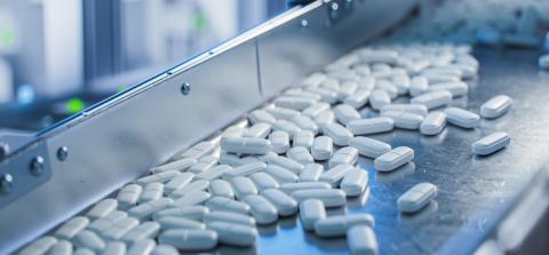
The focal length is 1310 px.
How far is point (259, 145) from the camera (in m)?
0.461
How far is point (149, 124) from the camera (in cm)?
45.6
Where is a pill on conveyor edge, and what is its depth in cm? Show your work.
Location: (341, 224)
Opposite edges: (315, 230), (373, 217)
Size in the image = sqrt((373 - 315)**2 + (230 - 217)**2) = 59 px
True size ~ 1.8 cm
Depth = focal length * true size / size in the image = 1310 * 1.8 / 59 = 40.0 cm
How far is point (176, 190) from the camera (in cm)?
43.0
